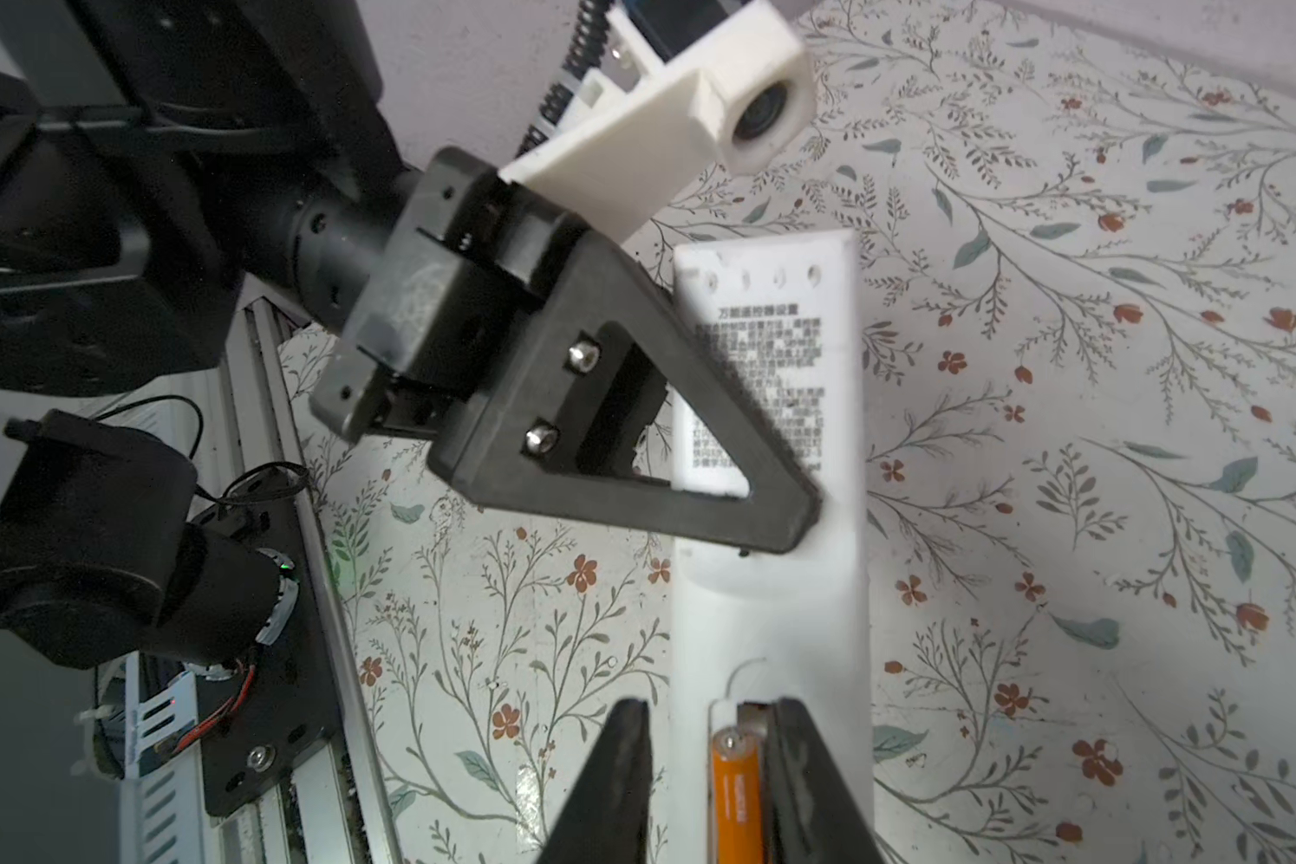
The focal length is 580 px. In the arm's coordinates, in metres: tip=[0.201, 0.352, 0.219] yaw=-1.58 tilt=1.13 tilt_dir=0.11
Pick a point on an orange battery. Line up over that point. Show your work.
Orange battery: at (730, 769)
Where the gripper would land: (816, 817)
Error right in the picture ≈ 0.005 m, ignoring height (the point only appears left of the landing spot because of the viewpoint)
Error up in the picture ≈ -0.006 m, ignoring height (the point only appears above the landing spot because of the viewpoint)
Picture right, in the arm's axes = (cos(yaw), sin(yaw)) = (cos(-1.58), sin(-1.58)) = (-0.009, -1.000)
Picture up, in the arm's axes = (-sin(yaw), cos(yaw)) = (1.000, -0.009)
Move = error right × picture right + error up × picture up = 0.005 × (-0.009, -1.000) + (-0.006) × (1.000, -0.009) = (-0.006, -0.005) m
New position = tip + move = (0.201, 0.352) + (-0.006, -0.005) = (0.195, 0.347) m
Length of the move = √((-0.006)² + (-0.005)²) = 0.008 m
Lined up before moving (within 0.02 m)? 0.008 < 0.02, so yes
